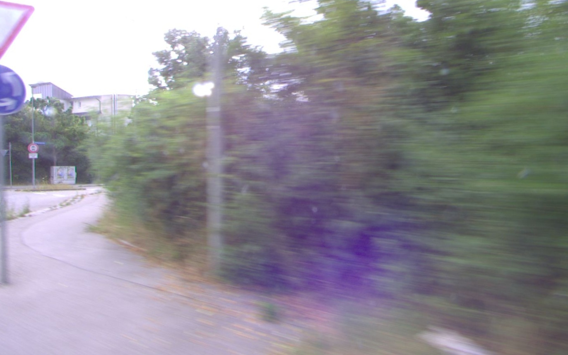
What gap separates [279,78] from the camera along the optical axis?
6.02 metres

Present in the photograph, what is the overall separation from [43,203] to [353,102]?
16415 millimetres

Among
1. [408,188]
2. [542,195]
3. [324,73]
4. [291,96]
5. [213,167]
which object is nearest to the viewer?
[542,195]

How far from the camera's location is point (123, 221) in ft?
25.1

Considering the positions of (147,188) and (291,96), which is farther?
(147,188)

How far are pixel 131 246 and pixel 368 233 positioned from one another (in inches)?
180

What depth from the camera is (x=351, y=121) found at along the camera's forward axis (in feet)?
15.1

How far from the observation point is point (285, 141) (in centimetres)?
449

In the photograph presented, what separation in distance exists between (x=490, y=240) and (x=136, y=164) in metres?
5.59

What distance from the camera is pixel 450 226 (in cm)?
357

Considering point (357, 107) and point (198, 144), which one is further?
point (198, 144)

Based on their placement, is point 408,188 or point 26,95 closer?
point 408,188

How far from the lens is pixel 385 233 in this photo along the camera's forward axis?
4.61 m

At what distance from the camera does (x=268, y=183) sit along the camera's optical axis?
469 cm

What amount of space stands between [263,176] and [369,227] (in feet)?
4.67

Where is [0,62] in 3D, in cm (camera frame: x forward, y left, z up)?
(499, 338, 132)

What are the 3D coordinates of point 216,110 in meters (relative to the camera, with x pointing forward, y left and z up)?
(5.04, 0.83, 0.80)

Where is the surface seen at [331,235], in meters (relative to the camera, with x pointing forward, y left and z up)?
(4.80, -0.57, -0.66)

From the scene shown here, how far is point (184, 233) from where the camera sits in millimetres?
7037

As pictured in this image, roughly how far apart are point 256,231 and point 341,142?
1.54 metres

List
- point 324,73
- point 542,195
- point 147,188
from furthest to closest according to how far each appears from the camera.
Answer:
point 147,188 → point 324,73 → point 542,195

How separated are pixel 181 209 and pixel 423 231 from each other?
4.42 m

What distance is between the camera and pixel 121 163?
22.3ft
